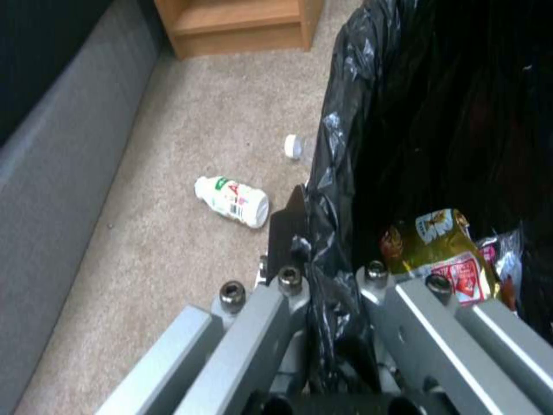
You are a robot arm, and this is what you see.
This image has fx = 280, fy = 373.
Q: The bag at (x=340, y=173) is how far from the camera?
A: I'd say 0.105 m.
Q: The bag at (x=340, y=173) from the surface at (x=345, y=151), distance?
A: It comes to 0.006 m.
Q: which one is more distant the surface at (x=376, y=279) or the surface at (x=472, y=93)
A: The surface at (x=472, y=93) is further away.
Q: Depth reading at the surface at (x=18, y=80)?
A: Its depth is about 0.458 m.
